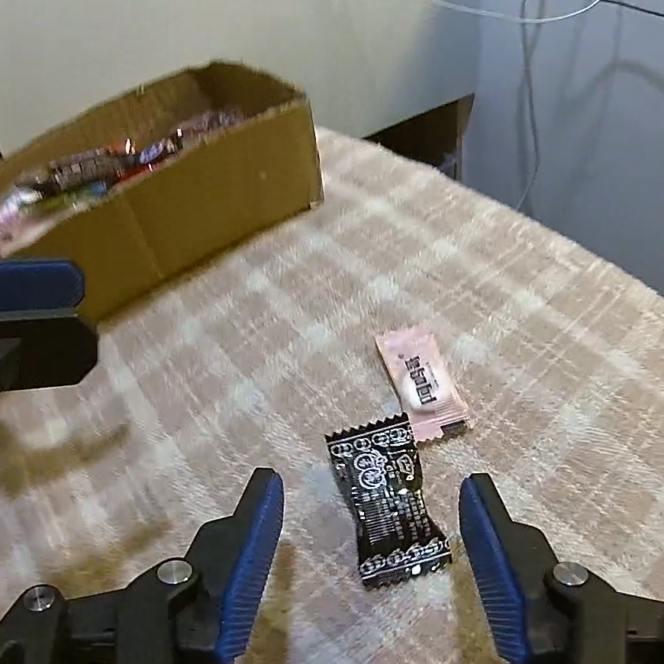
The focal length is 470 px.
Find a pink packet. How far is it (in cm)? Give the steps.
Pixel: (433, 403)
Endpoints: (397, 392), (447, 372)
Apparent size = √((447 - 397)² + (392 - 372)²) = 54 px
Real size ≈ 1.9 cm
Distance = focal length · real size / apparent size = 470 · 1.9 / 54 = 16.5 cm
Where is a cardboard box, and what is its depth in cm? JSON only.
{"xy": [255, 172], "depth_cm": 21.1}
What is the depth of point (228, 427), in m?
0.17
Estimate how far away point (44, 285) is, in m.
0.12
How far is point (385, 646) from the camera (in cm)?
12.1
